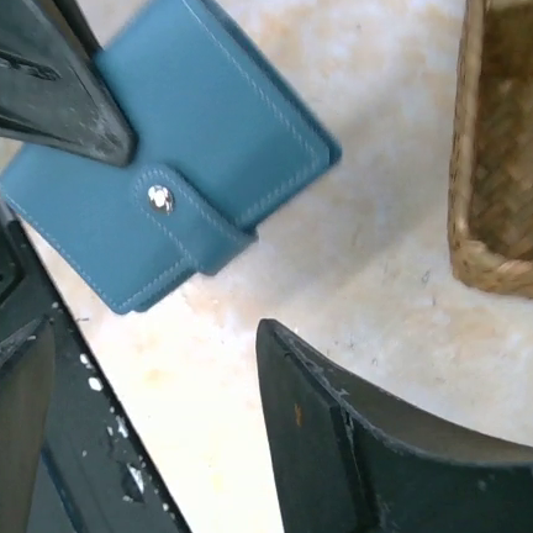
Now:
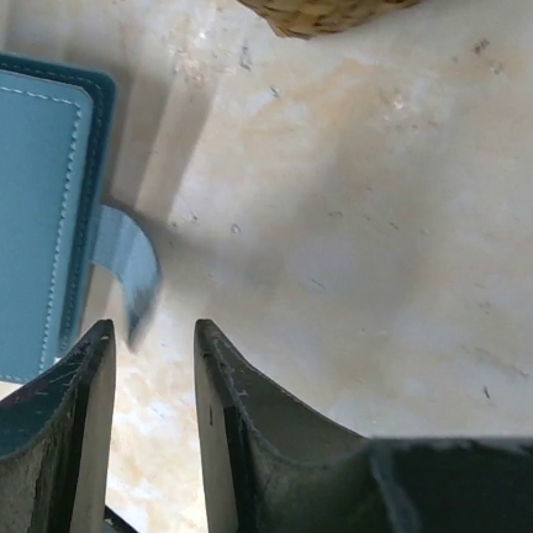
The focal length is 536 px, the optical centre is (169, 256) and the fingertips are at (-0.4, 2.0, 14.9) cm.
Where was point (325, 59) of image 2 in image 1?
[469, 300]
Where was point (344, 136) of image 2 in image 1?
[464, 342]
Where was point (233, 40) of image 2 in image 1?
[423, 265]
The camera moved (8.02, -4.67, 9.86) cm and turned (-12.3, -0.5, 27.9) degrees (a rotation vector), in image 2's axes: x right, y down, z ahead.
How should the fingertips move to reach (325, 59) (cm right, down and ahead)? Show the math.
Match in image 1: (469, 300)
Lens distortion: small
Without the rotation = (469, 300) rotated by (12.3, 0.5, -27.9) degrees = (443, 35)
Parallax in x = 443 - 325 = 118 px
Pixels from centre = 443 - 169 = 274 px
Depth = (focal length * move right - pixels from centre * move ahead) / parallax = (536 * 8.02 - 274 * 9.86) / 118 = (4298.72 - 2701.64) / 118 = 1597.08 / 118 = 13.5 cm
Right of the camera = (x - centre x) * depth / focal length = (325 - 169) * 13.5 / 536 = 3.9 cm
Down from the camera = (y - centre y) * depth / focal length = (59 - 256) * 13.5 / 536 = -5.0 cm
From the fingertips = (right, down, depth) - fingertips = (3.9, -5.0, 13.5) - (-0.4, 2.0, 14.9) = (4.3, -7.0, -1.4) cm
Would the fingertips close on that exact spot? no
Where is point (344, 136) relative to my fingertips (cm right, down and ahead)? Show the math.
Match in image 1: (464, 342)
Lens distortion: small
Without the rotation = (464, 342) rotated by (12.3, 0.5, -27.9) degrees = (453, 79)
Parallax in x = 453 - 344 = 109 px
Pixels from centre = 453 - 169 = 284 px
Depth = (focal length * move right - pixels from centre * move ahead) / parallax = (536 * 8.02 - 284 * 9.86) / 109 = (4298.72 - 2800.24) / 109 = 1498.48 / 109 = 13.7 cm
Right of the camera = (x - centre x) * depth / focal length = (344 - 169) * 13.7 / 536 = 4.5 cm
Down from the camera = (y - centre y) * depth / focal length = (136 - 256) * 13.7 / 536 = -3.1 cm
From the fingertips = (right, down, depth) - fingertips = (4.5, -3.1, 13.7) - (-0.4, 2.0, 14.9) = (4.9, -5.1, -1.2) cm
Would the fingertips close on that exact spot? no
